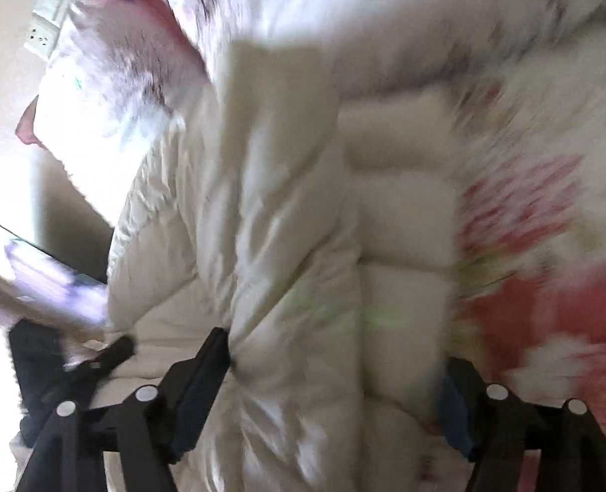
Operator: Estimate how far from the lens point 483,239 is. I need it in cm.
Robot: Point 483,239 is at a depth of 11 centimeters.
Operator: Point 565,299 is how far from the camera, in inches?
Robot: Seen from the camera, point 565,299 lies at a depth of 3 inches.
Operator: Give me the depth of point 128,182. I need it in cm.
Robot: Point 128,182 has a depth from the camera of 43 centimeters.
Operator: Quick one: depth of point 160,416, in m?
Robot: The camera sees point 160,416 at a depth of 0.07 meters.
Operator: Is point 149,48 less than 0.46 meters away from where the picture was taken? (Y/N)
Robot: Y.
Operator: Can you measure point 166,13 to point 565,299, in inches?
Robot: Point 166,13 and point 565,299 are 17 inches apart.
